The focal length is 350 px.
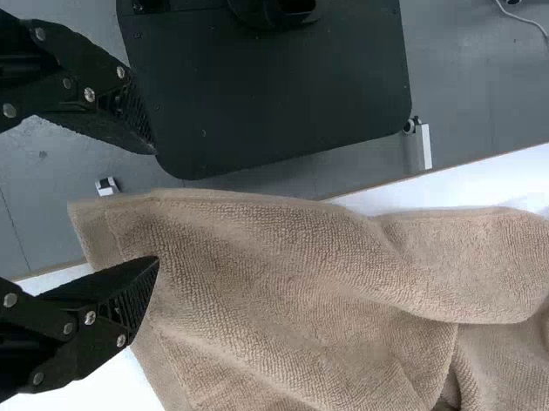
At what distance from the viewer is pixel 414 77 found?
1191 mm

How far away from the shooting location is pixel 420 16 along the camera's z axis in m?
1.179

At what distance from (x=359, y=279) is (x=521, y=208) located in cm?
19.2

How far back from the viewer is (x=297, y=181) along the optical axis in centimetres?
107.8

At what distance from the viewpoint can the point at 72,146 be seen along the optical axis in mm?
874

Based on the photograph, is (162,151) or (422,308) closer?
(422,308)

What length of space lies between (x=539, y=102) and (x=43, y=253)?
6.019ft

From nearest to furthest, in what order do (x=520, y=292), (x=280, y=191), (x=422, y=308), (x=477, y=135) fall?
(x=422, y=308)
(x=520, y=292)
(x=280, y=191)
(x=477, y=135)

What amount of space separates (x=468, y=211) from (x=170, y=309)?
24.2cm

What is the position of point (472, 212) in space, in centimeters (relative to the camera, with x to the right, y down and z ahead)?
(16.6, 0.6, 28.2)

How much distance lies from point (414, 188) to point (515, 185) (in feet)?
0.366

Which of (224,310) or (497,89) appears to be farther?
(497,89)

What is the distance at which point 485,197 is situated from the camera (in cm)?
28.5

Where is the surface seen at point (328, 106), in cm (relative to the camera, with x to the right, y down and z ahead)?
(11.8, -21.5, 74.1)

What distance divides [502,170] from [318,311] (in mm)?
201

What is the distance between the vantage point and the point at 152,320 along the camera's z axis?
20.6 centimetres

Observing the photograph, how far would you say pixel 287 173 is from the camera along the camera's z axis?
1060mm

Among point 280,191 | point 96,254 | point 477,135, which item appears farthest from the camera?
point 477,135

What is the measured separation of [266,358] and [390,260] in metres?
0.100

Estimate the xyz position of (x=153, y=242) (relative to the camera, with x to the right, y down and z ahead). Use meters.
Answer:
(-0.069, 0.021, 0.198)

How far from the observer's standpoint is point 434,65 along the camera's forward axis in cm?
120.9

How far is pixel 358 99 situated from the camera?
764mm

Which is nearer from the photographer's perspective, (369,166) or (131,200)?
(131,200)
